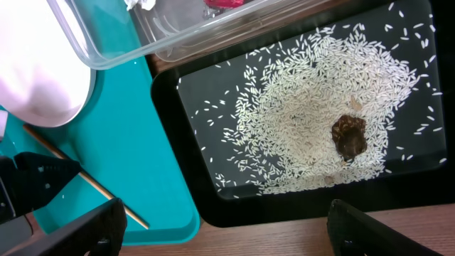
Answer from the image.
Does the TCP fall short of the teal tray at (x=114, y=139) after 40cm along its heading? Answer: no
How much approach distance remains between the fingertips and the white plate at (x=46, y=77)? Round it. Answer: 23cm from the fingertips.
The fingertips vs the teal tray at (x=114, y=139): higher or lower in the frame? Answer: In the frame, the fingertips appear lower than the teal tray at (x=114, y=139).
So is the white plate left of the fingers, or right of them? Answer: Looks like left.
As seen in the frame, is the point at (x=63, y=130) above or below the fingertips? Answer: The point at (x=63, y=130) appears above the fingertips in the frame.
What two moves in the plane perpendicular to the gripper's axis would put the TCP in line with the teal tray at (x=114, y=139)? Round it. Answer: Go 15cm to the left and 7cm down.
